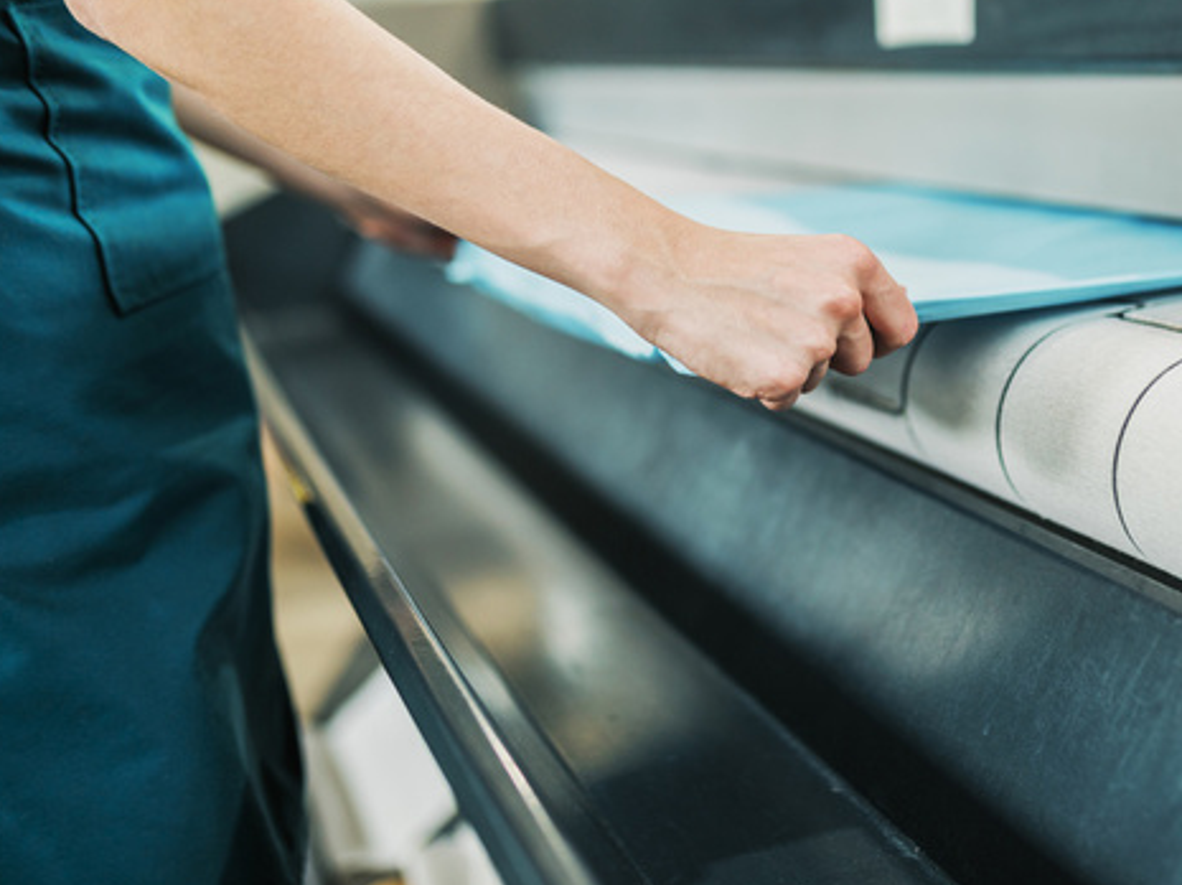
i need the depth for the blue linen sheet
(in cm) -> ~74.6 cm
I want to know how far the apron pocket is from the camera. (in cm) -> ~78.1 cm
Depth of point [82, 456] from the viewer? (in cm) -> ~74.7 cm
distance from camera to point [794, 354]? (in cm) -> ~58.9 cm
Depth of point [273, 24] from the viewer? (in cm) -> ~59.8 cm
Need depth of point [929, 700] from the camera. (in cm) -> ~70.5 cm
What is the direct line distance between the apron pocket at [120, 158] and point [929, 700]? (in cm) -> ~43.2 cm
